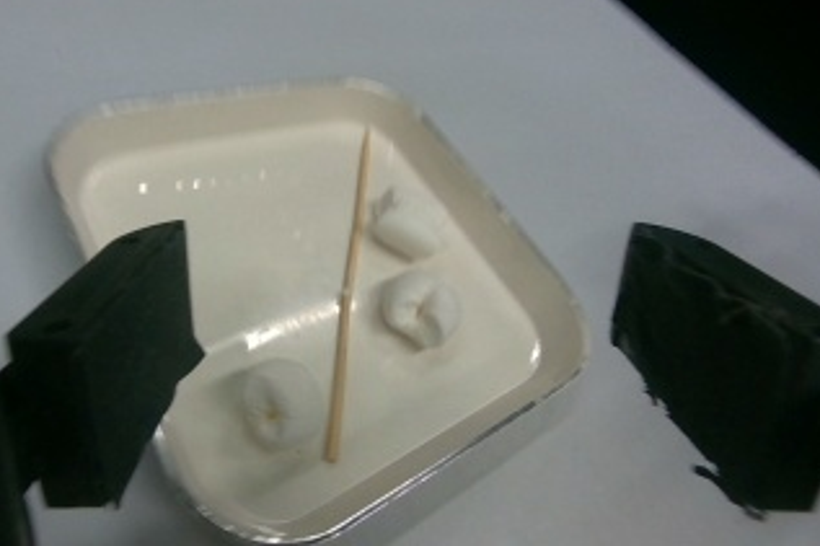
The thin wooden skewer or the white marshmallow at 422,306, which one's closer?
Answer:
the white marshmallow
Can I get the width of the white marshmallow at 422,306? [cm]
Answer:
2.8 cm
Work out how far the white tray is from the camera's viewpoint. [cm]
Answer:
21.6 cm
